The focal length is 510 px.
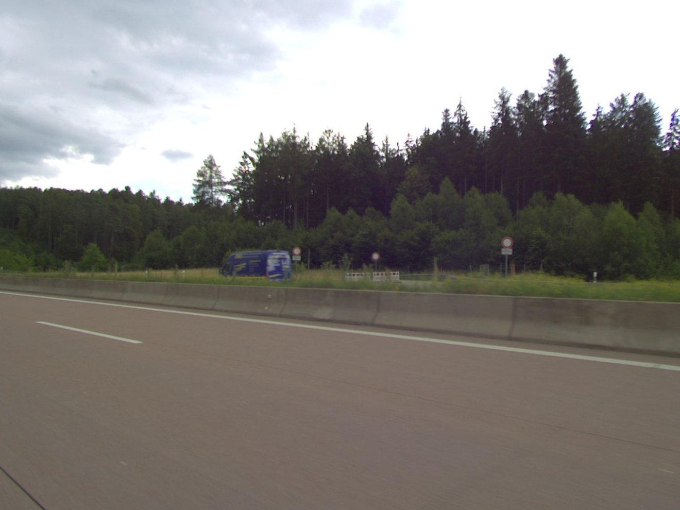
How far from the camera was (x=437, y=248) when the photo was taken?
6406 centimetres

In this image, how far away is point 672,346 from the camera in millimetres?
7570

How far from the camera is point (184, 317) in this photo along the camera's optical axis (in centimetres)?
1541

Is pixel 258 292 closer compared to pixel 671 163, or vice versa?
pixel 258 292

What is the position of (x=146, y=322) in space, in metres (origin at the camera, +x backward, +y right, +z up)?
(-14.30, -5.17, -1.77)

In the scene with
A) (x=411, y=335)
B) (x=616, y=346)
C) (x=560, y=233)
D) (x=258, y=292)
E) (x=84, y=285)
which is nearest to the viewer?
(x=616, y=346)

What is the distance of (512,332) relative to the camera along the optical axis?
953cm

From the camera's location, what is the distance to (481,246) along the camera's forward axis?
2510 inches

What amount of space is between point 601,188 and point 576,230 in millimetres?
27033

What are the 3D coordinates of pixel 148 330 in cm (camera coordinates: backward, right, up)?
(-1236, -442, -172)

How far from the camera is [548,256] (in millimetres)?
54523

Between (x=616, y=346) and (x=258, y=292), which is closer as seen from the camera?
(x=616, y=346)

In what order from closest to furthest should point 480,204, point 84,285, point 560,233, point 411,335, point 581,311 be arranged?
point 581,311
point 411,335
point 84,285
point 560,233
point 480,204

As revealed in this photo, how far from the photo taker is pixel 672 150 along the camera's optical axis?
71.3m

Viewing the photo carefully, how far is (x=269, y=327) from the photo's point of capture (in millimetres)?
12474

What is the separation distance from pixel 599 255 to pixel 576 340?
51.9 meters

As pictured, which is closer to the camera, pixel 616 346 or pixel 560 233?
pixel 616 346

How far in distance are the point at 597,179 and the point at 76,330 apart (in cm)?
7868

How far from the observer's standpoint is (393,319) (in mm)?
11675

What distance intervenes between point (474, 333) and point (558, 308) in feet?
5.65

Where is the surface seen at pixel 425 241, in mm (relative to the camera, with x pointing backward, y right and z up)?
(-66237, 11192, 1628)

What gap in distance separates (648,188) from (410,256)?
110ft

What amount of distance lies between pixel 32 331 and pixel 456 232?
6392 centimetres
